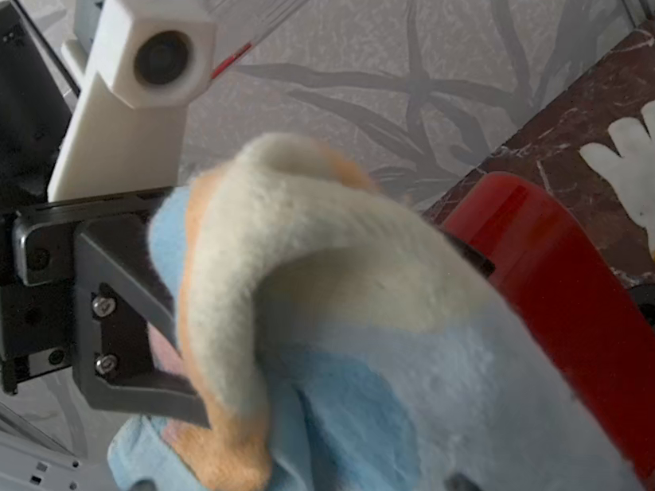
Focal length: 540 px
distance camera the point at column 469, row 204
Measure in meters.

0.350 meters.

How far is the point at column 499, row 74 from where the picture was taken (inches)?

29.0 inches.

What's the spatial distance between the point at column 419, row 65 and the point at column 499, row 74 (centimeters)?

11.6 centimeters.

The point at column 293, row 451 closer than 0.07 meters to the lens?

No.

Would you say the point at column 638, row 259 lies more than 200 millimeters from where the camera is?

Yes.

